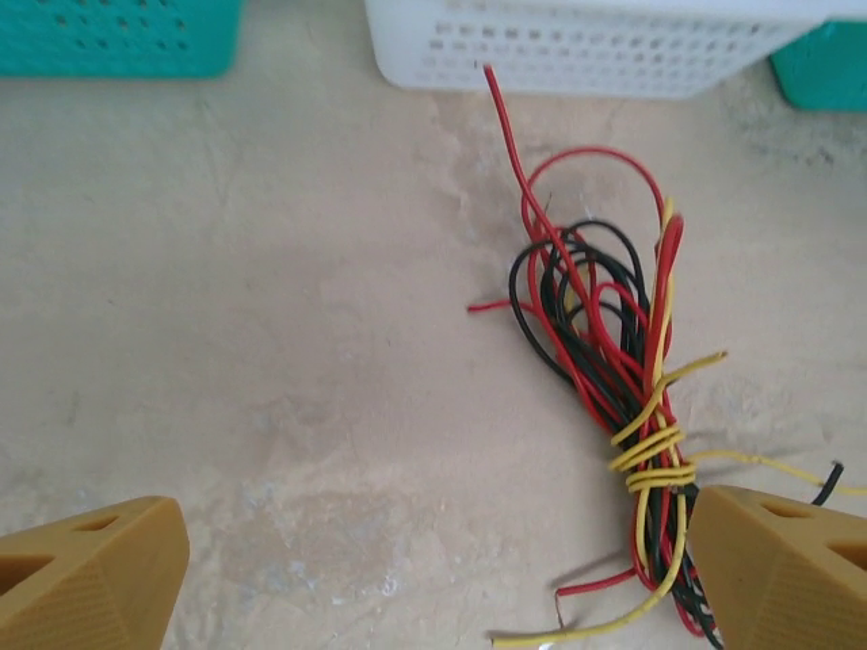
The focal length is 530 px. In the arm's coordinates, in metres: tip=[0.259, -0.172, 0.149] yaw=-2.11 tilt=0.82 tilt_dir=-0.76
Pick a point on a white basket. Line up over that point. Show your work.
White basket: at (618, 48)
Where the gripper would land: (358, 511)
Error right in the picture ≈ 0.106 m
Error up in the picture ≈ 0.205 m
Picture right, in the arm's axes = (cos(yaw), sin(yaw)) = (cos(-2.11), sin(-2.11)) = (-0.513, -0.858)
Picture up, in the arm's axes = (-sin(yaw), cos(yaw)) = (0.858, -0.513)
Move = error right * picture right + error up * picture up = 0.106 * (-0.513, -0.858) + 0.205 * (0.858, -0.513) = (0.122, -0.196) m
Goal = tip + move = (0.259, -0.172) + (0.122, -0.196) = (0.381, -0.368) m
Distance to move = sqrt(0.122^2 + (-0.196)^2) = 0.231 m
Lined up before the move (within 0.02 m)? 0.231 >= 0.02, so no
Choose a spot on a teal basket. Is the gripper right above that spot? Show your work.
Teal basket: at (49, 37)
Where the gripper would land: (358, 511)
Error right in the picture ≈ -0.139 m
Error up in the picture ≈ 0.183 m
Picture right, in the arm's axes = (cos(yaw), sin(yaw)) = (cos(-2.11), sin(-2.11)) = (-0.513, -0.858)
Picture up, in the arm's axes = (-sin(yaw), cos(yaw)) = (0.858, -0.513)
Move = error right * picture right + error up * picture up = -0.139 * (-0.513, -0.858) + 0.183 * (0.858, -0.513) = (0.228, 0.025) m
Goal = tip + move = (0.259, -0.172) + (0.228, 0.025) = (0.487, -0.147) m
Distance to move = sqrt(0.228^2 + 0.025^2) = 0.229 m
Lined up (within 0.02 m)? 0.229 >= 0.02, so no
